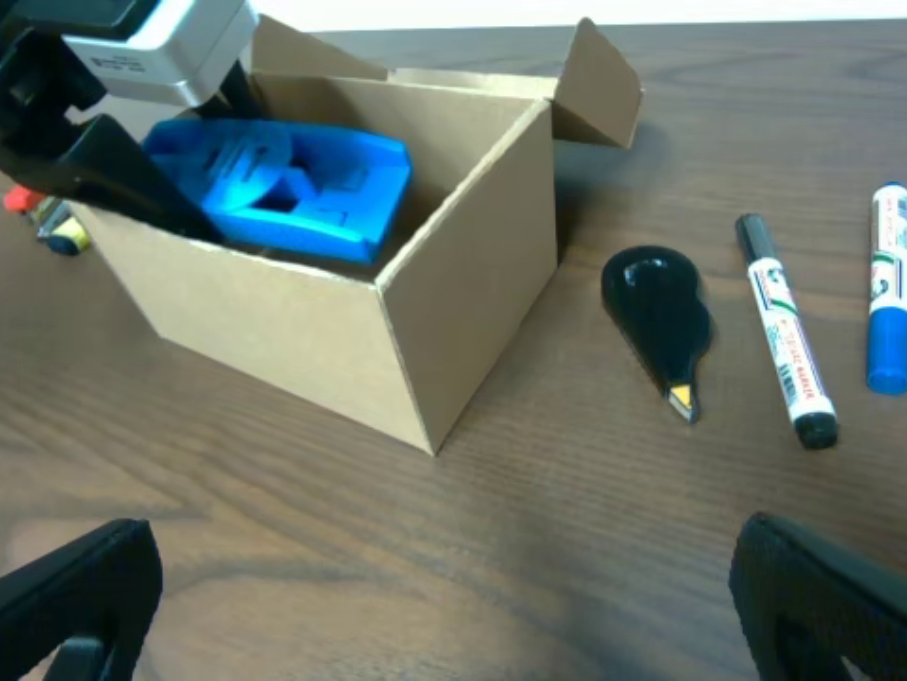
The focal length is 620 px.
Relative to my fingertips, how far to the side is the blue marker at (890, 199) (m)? right: 0.228
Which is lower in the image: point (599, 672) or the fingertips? point (599, 672)
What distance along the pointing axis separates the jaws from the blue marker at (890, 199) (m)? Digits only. 0.239
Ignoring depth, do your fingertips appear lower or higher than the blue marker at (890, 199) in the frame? lower
